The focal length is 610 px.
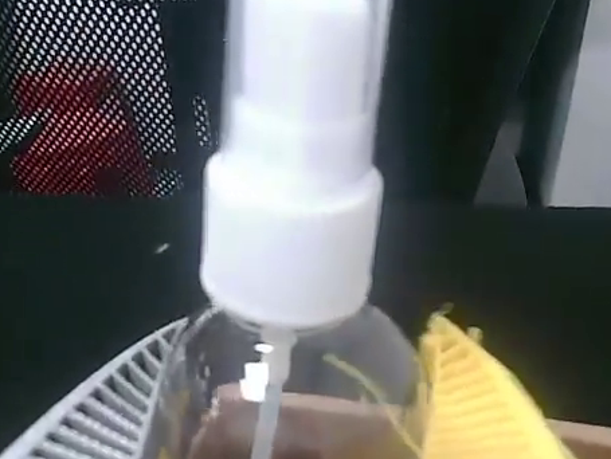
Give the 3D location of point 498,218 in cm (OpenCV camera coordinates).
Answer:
(10.3, -0.6, 33.5)

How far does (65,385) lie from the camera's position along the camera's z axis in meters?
0.231

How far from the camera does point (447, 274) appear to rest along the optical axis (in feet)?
0.967

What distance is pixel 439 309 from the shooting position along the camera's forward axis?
0.273 metres

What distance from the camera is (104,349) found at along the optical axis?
250mm

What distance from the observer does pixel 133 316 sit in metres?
0.269

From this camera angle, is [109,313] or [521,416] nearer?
[521,416]

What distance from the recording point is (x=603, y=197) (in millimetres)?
1447

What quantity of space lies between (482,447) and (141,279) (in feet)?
0.748

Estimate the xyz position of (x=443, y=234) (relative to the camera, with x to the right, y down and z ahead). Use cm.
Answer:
(7.2, 0.2, 32.4)

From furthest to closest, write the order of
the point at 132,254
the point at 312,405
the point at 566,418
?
the point at 132,254 > the point at 566,418 > the point at 312,405

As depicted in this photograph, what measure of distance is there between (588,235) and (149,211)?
236 mm

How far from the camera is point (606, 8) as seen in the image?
1264 millimetres

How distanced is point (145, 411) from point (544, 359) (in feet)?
0.625

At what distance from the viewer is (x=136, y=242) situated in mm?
322

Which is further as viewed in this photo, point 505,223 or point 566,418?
point 505,223

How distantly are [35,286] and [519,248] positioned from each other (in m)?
0.237

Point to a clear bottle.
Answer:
(297, 380)
